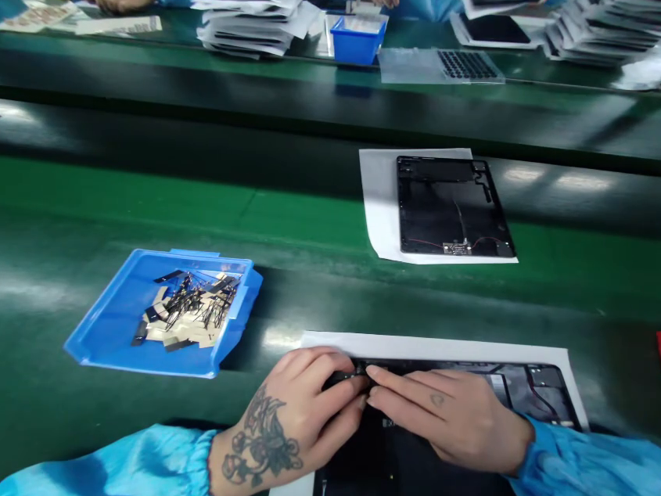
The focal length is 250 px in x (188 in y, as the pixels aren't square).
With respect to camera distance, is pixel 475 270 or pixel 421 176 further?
pixel 421 176

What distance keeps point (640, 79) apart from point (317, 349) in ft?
3.452

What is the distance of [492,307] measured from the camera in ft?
0.934

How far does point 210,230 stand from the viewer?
0.357 m

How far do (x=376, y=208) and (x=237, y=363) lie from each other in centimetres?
30.1

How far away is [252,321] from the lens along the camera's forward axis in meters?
0.295

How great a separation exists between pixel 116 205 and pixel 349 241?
353 millimetres

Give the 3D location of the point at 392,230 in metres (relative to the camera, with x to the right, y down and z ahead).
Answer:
(0.089, -0.033, 0.343)

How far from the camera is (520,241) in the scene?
32.8cm

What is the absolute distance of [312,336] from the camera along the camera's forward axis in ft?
0.901

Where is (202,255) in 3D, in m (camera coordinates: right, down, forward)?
(-0.128, 0.009, 0.263)

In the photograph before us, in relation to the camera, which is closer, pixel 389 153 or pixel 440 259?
pixel 440 259

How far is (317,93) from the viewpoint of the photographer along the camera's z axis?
635mm

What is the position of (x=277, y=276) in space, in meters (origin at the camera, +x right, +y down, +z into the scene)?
(-0.063, 0.045, 0.317)

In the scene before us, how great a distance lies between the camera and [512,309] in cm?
28.2

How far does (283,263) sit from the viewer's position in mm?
324

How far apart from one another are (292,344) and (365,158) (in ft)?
1.253

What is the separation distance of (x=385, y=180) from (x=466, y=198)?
133mm

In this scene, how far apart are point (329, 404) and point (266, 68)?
86.4 cm

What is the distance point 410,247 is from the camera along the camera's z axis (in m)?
0.332
